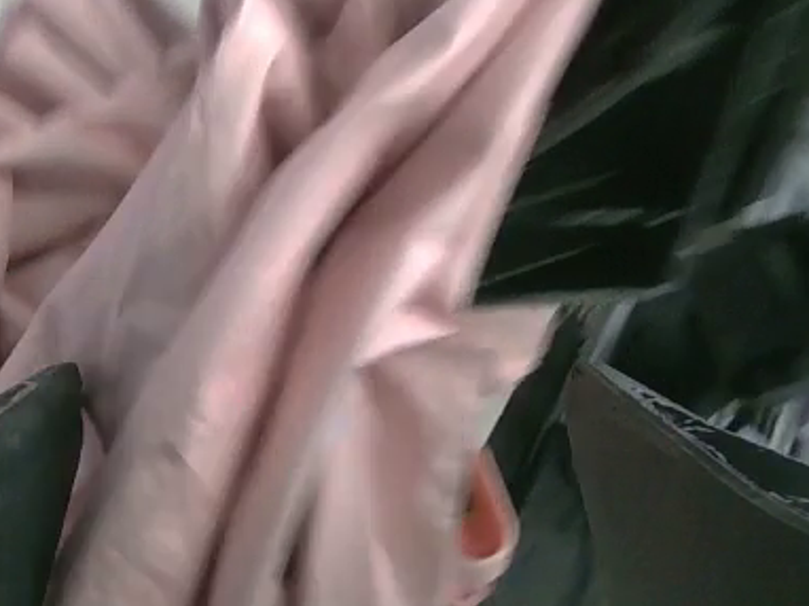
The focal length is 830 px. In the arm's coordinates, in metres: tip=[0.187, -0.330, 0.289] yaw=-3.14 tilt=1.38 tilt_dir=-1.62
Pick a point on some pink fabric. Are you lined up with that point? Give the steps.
Pink fabric: pixel (234, 215)
Going straight down, the gripper lands at: (313, 369)
Error right in the picture ~ -0.021 m
Error up in the picture ~ 0.009 m
Picture right, in the arm's axes = (cos(yaw), sin(yaw)) = (cos(-3.14), sin(-3.14)) = (-1.000, -0.002)
Picture up, in the arm's axes = (-sin(yaw), cos(yaw)) = (0.002, -1.000)
Move = error right * picture right + error up * picture up = -0.021 * (-1.000, -0.002) + 0.009 * (0.002, -1.000) = (0.021, -0.009) m
Target = tip + move = (0.187, -0.330) + (0.021, -0.009) = (0.208, -0.339) m
Distance to move = sqrt(0.021**2 + (-0.009)**2) = 0.023 m
Lined up (within 0.02 m)? 0.023 >= 0.02, so no
